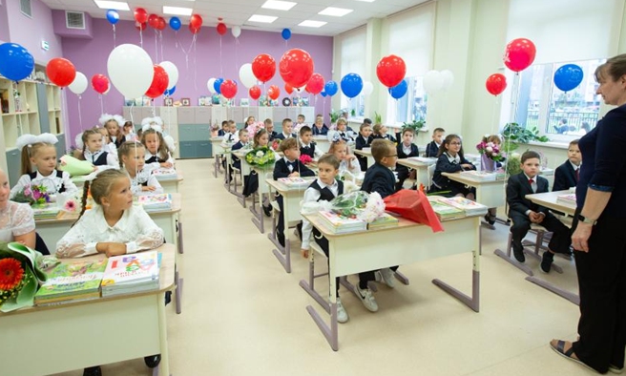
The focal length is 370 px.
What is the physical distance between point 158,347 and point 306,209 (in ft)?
4.41

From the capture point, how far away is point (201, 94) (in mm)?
10557

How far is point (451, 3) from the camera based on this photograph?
6.88m

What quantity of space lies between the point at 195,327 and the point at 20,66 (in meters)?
3.77

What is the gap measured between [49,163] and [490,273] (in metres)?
3.78

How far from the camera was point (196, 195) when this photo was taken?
618 cm

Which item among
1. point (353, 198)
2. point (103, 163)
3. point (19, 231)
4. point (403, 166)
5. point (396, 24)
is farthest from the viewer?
point (396, 24)

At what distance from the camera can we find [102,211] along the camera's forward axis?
6.63ft

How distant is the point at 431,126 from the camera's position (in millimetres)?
7755

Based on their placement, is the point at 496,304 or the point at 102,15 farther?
the point at 102,15

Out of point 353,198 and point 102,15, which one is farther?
point 102,15

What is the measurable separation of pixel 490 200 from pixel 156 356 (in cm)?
357

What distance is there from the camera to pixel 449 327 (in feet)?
8.31

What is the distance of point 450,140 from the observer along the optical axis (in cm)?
458

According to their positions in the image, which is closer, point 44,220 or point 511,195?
point 44,220

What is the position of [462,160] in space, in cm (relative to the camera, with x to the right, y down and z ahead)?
(193, -35, 489)

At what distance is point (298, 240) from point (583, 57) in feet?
14.9

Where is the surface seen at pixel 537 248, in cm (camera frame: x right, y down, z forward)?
(218, 59, 369)

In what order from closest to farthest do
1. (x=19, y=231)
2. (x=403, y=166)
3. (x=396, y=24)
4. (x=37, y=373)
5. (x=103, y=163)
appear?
1. (x=37, y=373)
2. (x=19, y=231)
3. (x=103, y=163)
4. (x=403, y=166)
5. (x=396, y=24)

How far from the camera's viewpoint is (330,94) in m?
8.68

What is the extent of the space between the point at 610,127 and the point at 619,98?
19 cm

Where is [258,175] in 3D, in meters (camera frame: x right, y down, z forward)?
(-0.72, -0.17, 4.87)

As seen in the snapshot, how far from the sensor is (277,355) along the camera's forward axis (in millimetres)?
2231
